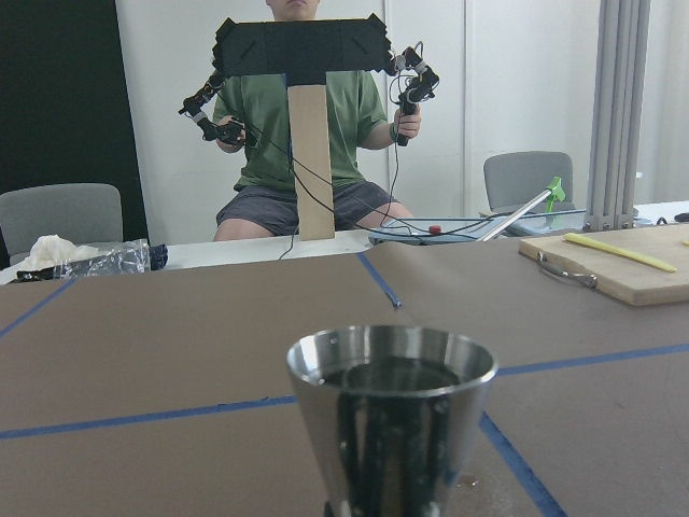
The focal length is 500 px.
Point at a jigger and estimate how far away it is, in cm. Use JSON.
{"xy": [391, 397], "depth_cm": 15.5}
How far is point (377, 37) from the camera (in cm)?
124.4
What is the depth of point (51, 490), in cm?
27.2
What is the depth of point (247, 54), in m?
1.210
